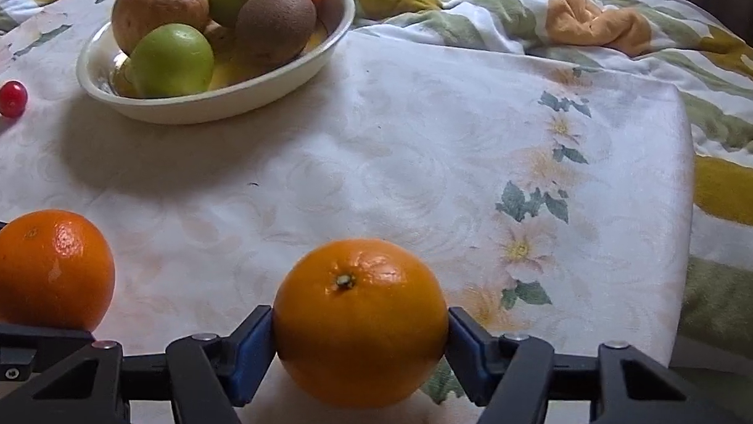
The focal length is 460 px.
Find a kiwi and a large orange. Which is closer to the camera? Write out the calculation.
Kiwi: pixel (276, 23), depth ≈ 26.1 cm
Large orange: pixel (358, 310), depth ≈ 11.2 cm
Comparison: 11.2 < 26.1
Closer to the camera: large orange
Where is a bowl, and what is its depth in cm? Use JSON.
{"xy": [98, 62], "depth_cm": 27.6}
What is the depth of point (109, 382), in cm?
7.0
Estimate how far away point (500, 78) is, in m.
0.287
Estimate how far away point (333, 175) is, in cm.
22.9
